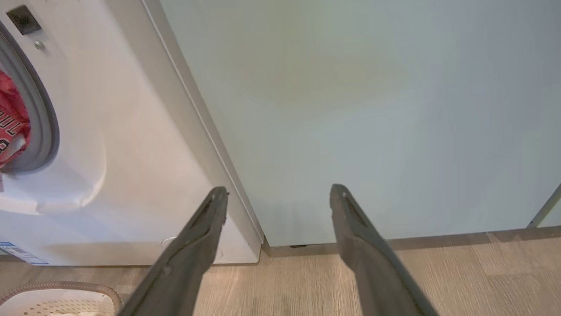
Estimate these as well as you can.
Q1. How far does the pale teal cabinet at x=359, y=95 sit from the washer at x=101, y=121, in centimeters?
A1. Around 27.1 centimeters, point to point.

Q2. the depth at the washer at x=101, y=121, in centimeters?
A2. Around 26.6 centimeters.

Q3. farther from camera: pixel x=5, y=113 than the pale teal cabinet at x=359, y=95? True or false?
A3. true

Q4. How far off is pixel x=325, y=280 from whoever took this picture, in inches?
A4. About 18.7 inches from the camera.

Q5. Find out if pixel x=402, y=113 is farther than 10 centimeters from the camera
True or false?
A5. true

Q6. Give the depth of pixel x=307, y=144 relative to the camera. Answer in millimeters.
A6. Pixel x=307, y=144 sits about 280 millimeters away.

